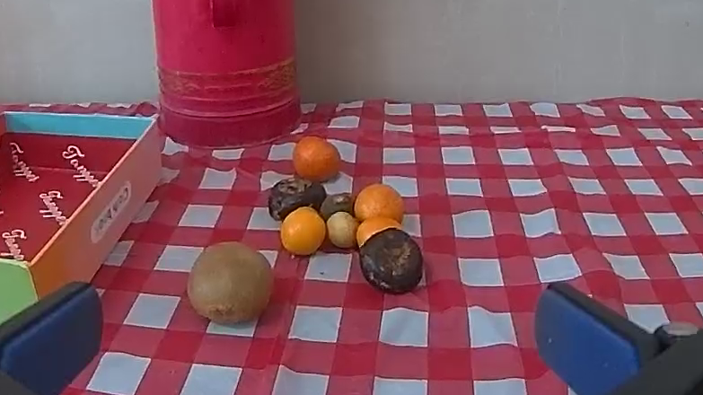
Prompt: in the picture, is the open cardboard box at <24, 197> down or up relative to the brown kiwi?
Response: up

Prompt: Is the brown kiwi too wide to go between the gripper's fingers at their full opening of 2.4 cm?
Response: yes

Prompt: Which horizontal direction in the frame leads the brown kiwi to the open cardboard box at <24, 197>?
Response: left

